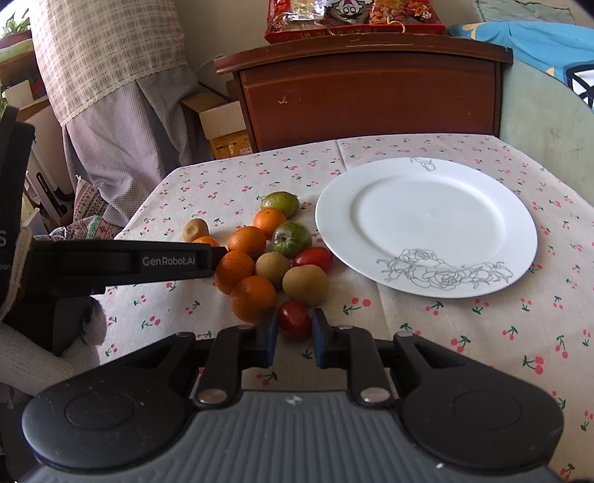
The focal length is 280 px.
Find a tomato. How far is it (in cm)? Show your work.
Location: (294, 318)
Opposite edges: (294, 301), (294, 340)
Span in pixels = 340 - 301 = 39 px
Real span ≈ 2.4 cm
Depth = focal length × real span / span in pixels = 280 × 2.4 / 39 = 17.2 cm
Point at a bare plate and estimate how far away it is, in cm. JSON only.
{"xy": [427, 227], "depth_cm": 21.4}
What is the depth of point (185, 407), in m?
0.051
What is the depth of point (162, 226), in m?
0.302
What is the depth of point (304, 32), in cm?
47.1
